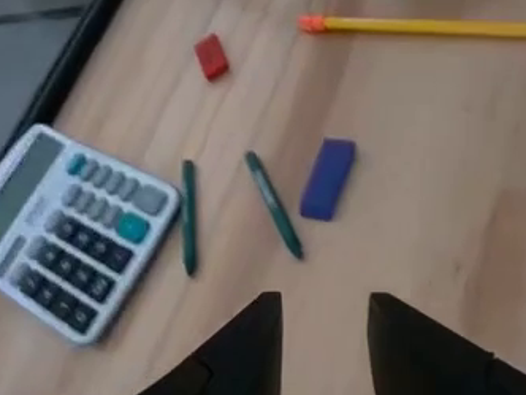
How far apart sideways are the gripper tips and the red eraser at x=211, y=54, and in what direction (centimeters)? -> Left: 7.0 cm
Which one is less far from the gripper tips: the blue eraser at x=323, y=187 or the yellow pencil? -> The blue eraser
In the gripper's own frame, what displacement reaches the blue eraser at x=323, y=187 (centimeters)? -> Right: 1.0 cm, down: 2.2 cm and forward: 19.3 cm
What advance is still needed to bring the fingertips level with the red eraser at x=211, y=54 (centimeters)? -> About 32.2 cm
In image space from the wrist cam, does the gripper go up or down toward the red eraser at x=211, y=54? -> Up
